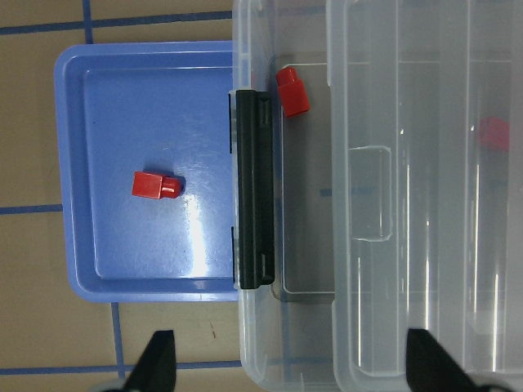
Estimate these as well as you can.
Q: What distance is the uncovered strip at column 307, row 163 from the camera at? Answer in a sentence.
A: I'd estimate 503 millimeters.
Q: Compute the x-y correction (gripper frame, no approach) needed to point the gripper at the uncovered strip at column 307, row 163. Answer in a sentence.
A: Shift 46 millimeters to the right and 66 millimeters up.
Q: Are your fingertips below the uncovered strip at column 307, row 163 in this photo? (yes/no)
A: Yes.
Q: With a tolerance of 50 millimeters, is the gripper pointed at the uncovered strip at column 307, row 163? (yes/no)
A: no
